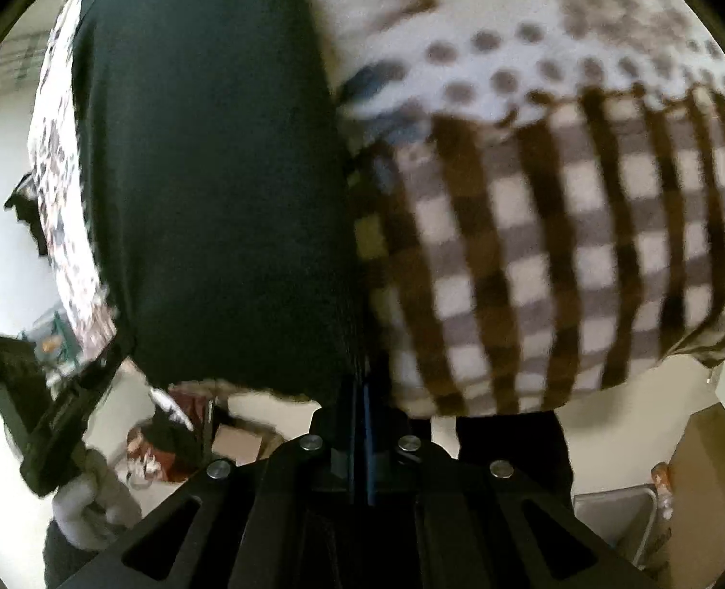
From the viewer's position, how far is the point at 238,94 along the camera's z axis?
0.094 meters

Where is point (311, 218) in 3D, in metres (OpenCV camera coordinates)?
(-0.019, -0.029, 0.108)

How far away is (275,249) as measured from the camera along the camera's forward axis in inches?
4.52

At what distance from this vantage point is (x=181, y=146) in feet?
0.359

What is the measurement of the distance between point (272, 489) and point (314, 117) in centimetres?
12.1

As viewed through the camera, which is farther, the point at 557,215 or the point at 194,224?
the point at 194,224

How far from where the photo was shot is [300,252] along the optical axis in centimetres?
11.3

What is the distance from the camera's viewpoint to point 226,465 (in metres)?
0.068

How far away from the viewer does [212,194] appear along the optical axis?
0.372 ft

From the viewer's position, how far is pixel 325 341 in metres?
0.123

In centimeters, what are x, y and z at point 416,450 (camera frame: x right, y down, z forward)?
(1.6, 4.6, 7.8)

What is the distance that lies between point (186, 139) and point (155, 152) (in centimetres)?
2.7

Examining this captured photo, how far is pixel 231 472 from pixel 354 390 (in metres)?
0.057

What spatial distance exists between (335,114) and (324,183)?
0.030 metres

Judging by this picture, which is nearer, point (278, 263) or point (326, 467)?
point (326, 467)

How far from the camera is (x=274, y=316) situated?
0.125 metres

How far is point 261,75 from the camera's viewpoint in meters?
0.089

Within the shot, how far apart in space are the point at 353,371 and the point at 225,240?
0.262 ft

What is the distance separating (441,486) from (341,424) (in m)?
0.040

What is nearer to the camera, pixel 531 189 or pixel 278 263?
pixel 531 189

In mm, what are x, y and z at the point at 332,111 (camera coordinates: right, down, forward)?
(-11, -71, 99)
